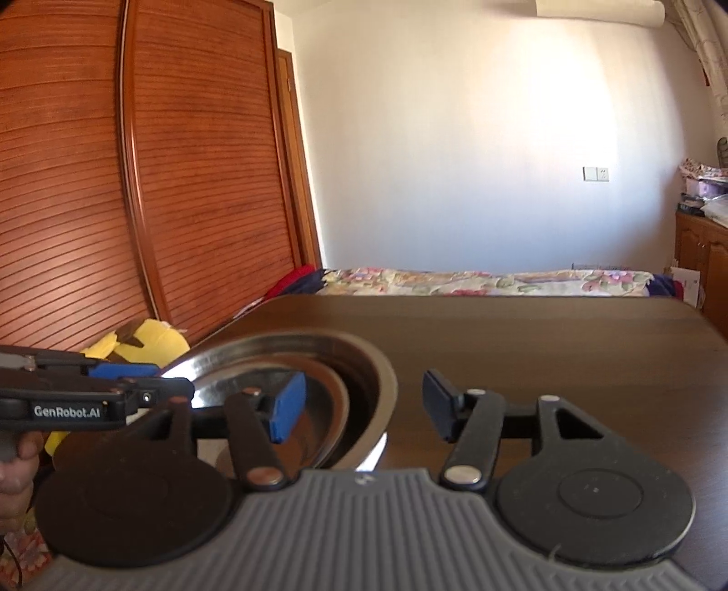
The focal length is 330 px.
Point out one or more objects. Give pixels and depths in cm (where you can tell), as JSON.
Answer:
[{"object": "smaller bowl", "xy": [328, 400]}, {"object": "slatted wooden wardrobe", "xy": [137, 182], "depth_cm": 72.8}, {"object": "large bowl", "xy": [382, 387]}]

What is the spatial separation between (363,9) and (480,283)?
210.2cm

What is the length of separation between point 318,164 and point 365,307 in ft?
6.932

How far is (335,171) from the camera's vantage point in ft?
7.495

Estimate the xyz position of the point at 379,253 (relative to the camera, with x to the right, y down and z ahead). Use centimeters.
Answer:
(9.2, -30.9, 236.3)

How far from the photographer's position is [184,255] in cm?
91.4

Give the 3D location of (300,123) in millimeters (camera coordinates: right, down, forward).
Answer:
(-485, -1285, 2223)

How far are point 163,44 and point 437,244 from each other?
1905 millimetres

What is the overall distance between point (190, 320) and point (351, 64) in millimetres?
2021

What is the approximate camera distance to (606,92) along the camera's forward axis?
134.7 cm

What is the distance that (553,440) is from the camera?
0.063 m

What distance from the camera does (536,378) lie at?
26.1 centimetres

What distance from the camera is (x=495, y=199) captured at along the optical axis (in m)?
1.909

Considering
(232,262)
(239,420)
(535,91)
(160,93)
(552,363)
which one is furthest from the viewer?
(535,91)

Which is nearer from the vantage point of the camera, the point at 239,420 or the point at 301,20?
the point at 239,420

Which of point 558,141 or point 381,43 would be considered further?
point 381,43

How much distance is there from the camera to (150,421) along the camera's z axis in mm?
71

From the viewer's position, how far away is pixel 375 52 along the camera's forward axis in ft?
6.067
